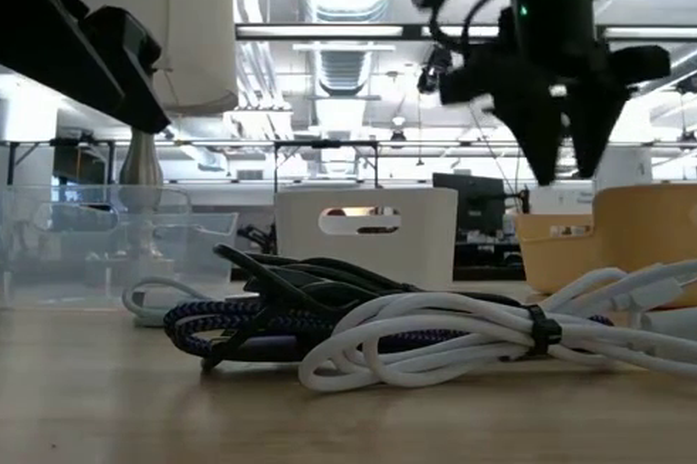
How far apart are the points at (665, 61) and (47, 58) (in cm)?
41.3
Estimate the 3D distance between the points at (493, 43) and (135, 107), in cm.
28.7
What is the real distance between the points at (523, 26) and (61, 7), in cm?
30.1
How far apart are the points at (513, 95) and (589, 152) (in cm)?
9.0
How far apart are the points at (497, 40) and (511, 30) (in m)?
0.014
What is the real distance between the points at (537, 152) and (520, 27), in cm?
9.5
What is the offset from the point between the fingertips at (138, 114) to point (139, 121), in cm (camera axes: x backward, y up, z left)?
-2.3, 0.1, 0.9
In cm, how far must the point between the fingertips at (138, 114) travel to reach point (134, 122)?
2.6
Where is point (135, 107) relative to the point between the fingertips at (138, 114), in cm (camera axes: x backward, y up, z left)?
-2.4, 0.9, 1.2
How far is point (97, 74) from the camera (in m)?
0.191
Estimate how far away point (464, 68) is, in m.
0.315
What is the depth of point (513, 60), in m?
0.305
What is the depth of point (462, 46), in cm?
39.0
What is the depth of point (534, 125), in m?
0.345
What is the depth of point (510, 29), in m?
0.369
